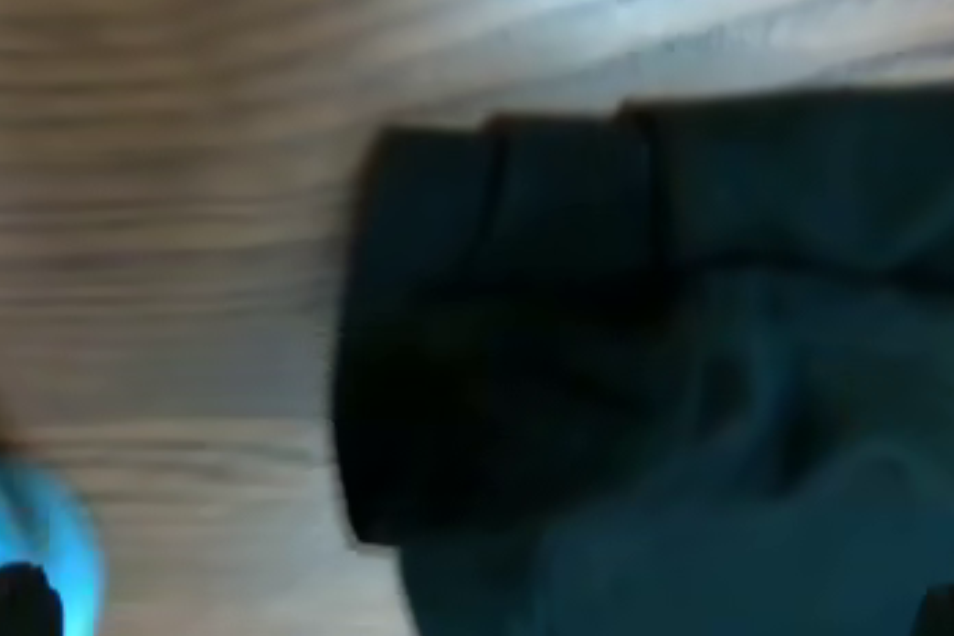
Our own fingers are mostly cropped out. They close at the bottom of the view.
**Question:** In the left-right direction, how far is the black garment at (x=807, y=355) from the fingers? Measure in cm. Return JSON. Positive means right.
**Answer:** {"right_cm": 6.7}

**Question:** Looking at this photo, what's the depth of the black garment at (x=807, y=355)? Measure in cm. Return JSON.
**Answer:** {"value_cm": 18.7}

